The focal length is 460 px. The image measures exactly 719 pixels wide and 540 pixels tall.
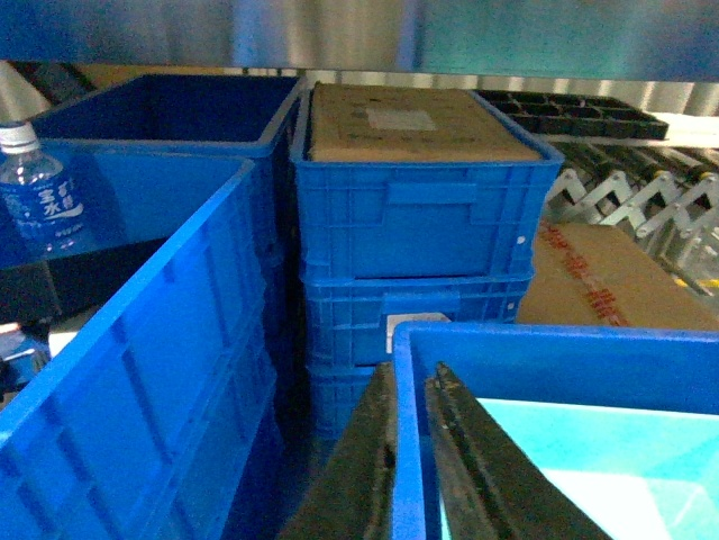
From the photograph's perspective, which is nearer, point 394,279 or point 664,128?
point 394,279

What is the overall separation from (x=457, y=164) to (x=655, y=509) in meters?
0.42

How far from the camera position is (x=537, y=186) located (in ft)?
1.81

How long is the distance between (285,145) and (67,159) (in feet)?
0.86

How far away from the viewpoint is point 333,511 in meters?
0.06

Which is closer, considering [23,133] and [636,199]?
[23,133]

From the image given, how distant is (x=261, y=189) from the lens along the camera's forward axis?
22.41 inches

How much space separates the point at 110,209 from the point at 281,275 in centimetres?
22.6

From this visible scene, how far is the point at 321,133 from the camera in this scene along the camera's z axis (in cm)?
58.5

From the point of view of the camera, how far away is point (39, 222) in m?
0.47

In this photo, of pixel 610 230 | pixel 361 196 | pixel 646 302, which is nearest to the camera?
pixel 361 196

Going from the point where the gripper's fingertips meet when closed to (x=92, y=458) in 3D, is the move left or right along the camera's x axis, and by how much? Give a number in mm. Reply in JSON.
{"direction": "left", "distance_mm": 163}

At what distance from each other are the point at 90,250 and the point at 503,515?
56.0 centimetres

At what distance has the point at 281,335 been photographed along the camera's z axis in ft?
2.29

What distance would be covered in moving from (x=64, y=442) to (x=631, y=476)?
0.54 m

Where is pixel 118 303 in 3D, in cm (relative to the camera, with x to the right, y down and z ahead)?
(-15.1, 1.3, 27.8)

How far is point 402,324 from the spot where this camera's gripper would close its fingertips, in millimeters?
384

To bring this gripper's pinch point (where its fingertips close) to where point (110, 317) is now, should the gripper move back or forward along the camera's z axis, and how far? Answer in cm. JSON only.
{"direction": "forward", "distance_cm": 16.6}

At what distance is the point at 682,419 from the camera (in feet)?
1.51

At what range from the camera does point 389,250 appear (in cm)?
57.2

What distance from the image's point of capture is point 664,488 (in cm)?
49.7

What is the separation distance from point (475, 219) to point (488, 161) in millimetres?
72

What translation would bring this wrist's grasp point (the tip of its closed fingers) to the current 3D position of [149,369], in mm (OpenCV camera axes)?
(-158, 37, 214)

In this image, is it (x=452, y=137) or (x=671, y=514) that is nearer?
(x=671, y=514)

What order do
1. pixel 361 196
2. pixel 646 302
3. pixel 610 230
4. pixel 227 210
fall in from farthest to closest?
1. pixel 610 230
2. pixel 646 302
3. pixel 361 196
4. pixel 227 210

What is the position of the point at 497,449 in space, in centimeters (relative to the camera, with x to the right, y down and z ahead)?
(2.1, 2.7, 7.4)

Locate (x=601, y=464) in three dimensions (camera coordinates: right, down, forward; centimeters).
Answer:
(25.6, 20.0, 50.5)
